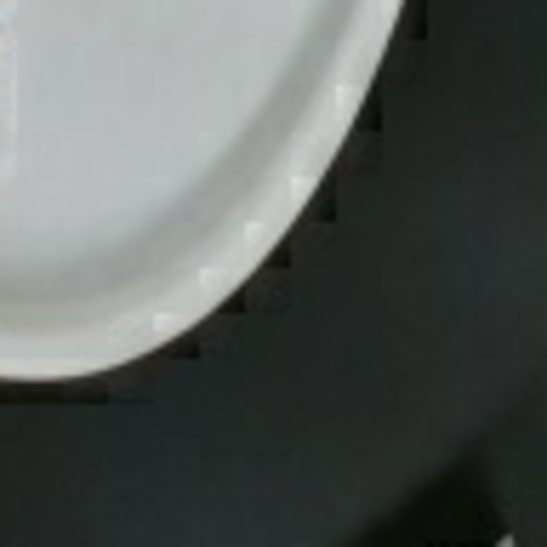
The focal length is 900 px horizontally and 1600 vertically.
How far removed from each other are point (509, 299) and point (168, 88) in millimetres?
91

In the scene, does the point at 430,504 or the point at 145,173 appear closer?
the point at 145,173

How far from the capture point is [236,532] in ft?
0.81

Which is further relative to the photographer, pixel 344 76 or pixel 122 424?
pixel 122 424

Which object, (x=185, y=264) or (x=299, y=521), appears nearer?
(x=185, y=264)

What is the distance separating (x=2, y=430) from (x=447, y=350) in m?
0.12

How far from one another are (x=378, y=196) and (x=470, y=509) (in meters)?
0.06

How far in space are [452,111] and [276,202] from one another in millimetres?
46

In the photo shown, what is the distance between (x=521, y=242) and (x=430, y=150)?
27 millimetres

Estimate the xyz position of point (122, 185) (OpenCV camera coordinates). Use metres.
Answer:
(-0.037, -0.012, 0.221)

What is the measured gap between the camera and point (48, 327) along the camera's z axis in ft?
0.73

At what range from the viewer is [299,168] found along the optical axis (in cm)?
21.0

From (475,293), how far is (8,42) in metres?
0.12

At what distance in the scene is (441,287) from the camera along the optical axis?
0.23 meters

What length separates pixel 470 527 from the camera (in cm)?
24.8

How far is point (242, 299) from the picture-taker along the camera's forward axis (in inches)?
9.16

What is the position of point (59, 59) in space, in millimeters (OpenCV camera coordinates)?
(-52, -29, 214)

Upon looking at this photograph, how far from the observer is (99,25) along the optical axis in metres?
0.21

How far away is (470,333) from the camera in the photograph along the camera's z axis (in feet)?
0.77

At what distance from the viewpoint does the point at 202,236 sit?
21.3 cm

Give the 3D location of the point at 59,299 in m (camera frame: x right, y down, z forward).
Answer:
(-0.054, 0.004, 0.226)
